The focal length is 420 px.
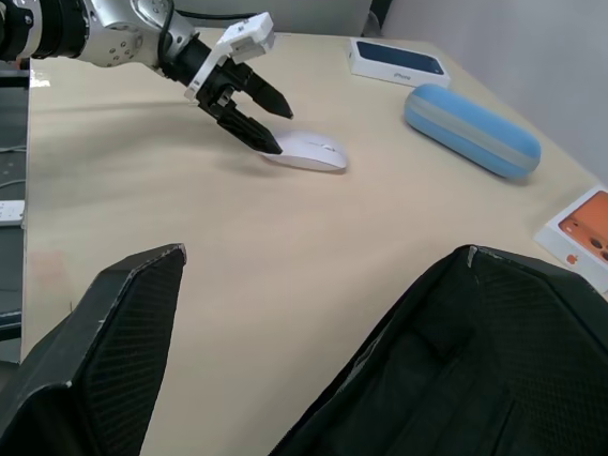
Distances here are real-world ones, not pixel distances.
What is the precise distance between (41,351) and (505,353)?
0.085 m

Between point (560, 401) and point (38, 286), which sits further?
point (38, 286)

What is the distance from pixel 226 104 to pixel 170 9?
0.351 feet

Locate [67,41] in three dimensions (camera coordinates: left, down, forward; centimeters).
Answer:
(19.9, -15.7, 34.3)

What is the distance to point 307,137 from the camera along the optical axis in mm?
529

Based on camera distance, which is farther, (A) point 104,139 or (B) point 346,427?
(A) point 104,139

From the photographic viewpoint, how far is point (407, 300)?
1.091 ft

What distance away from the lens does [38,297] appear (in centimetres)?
30.4

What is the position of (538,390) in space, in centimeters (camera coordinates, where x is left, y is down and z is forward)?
(-4.2, 2.9, 7.6)

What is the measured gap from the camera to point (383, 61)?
0.722 m

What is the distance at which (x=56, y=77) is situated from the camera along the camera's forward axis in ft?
1.630

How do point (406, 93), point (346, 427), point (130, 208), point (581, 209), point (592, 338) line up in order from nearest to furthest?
1. point (592, 338)
2. point (346, 427)
3. point (130, 208)
4. point (581, 209)
5. point (406, 93)

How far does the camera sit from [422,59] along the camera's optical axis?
0.773 meters

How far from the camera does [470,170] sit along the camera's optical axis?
1.895 ft

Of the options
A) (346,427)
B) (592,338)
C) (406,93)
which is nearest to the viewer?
(592,338)

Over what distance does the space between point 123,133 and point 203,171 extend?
102mm

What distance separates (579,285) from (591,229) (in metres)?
0.550

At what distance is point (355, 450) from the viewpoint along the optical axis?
9.74 inches

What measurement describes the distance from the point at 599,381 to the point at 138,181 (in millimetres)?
410

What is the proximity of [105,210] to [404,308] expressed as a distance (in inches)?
10.76

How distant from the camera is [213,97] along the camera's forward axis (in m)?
0.429

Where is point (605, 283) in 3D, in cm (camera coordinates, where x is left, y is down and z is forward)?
(-33.5, 6.1, 47.4)

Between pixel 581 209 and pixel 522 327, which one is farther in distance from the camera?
pixel 581 209
